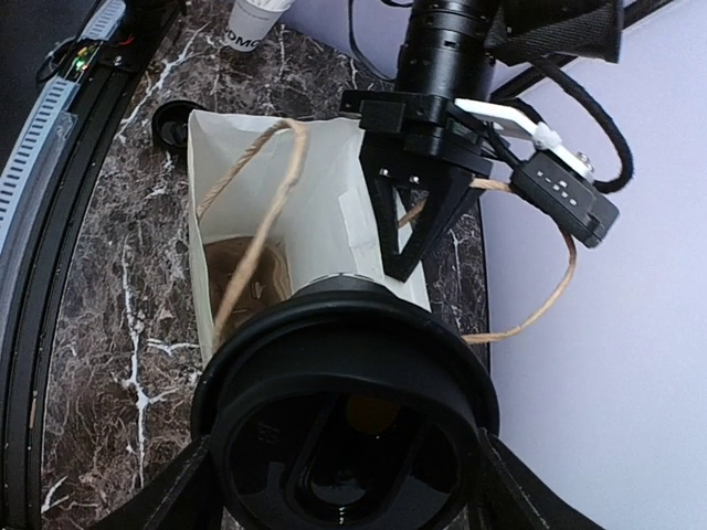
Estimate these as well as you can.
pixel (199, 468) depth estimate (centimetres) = 8
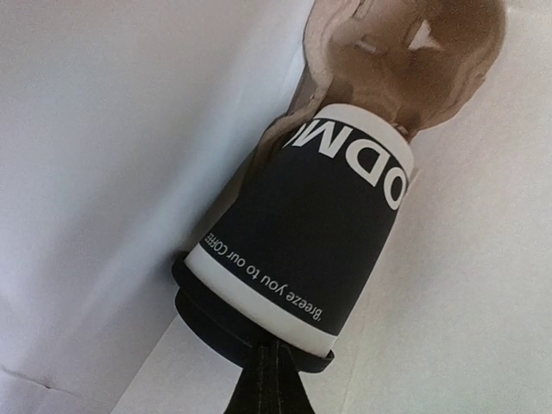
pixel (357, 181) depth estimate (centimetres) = 12
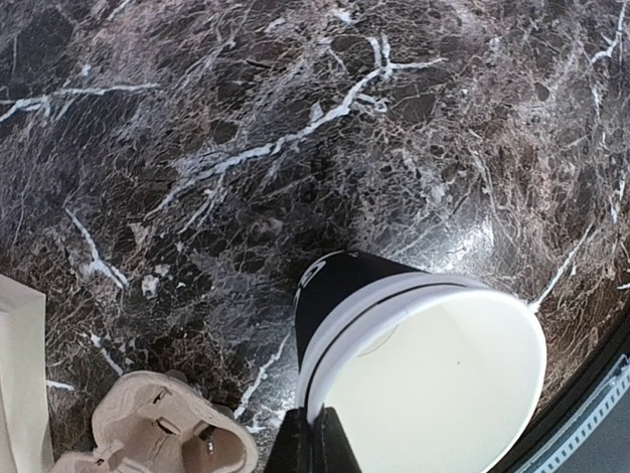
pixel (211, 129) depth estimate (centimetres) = 20
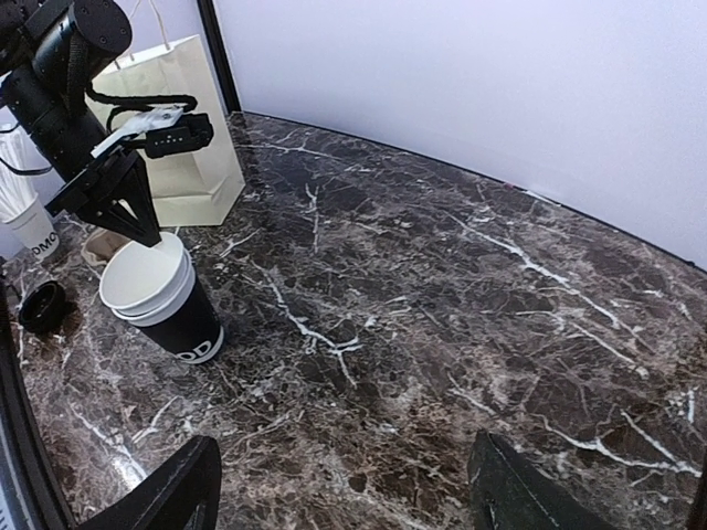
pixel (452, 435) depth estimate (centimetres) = 30
